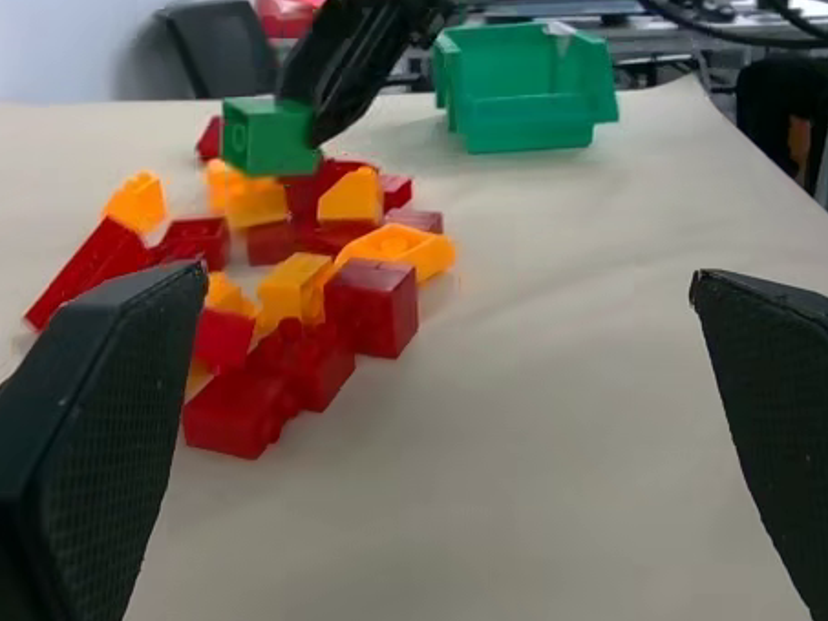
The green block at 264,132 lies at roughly 341 millimeters from the camera.
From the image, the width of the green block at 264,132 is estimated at 41 millimeters.
